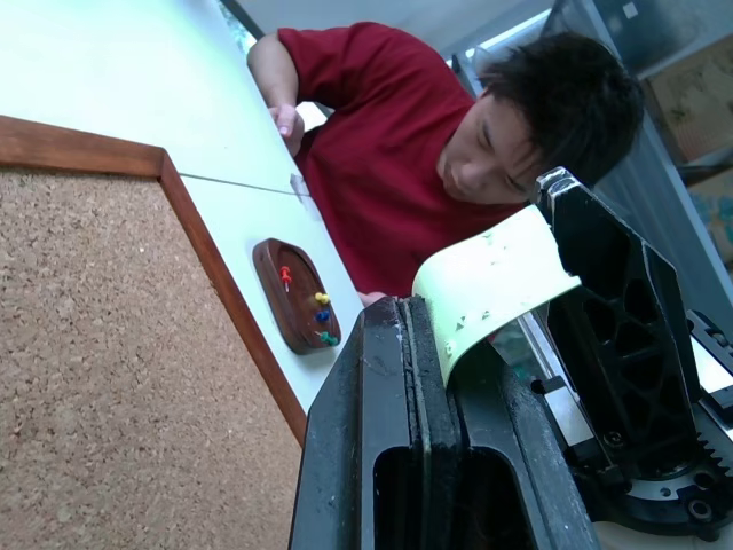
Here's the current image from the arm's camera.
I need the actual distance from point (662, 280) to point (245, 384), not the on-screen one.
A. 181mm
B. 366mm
A
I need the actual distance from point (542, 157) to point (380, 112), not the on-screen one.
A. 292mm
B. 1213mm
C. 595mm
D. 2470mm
A
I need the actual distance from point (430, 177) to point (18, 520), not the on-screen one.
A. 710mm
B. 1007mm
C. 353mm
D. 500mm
A
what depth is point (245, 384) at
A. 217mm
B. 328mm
A
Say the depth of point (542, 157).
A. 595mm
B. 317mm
A
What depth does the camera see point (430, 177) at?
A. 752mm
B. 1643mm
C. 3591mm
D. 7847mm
A
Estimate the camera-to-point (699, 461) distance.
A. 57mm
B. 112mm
B
